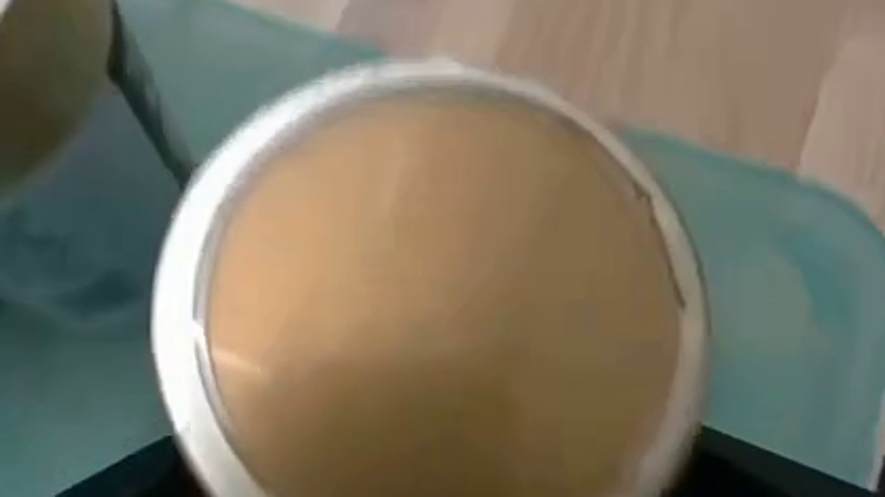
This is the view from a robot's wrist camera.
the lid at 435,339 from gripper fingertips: 3.8 centimetres
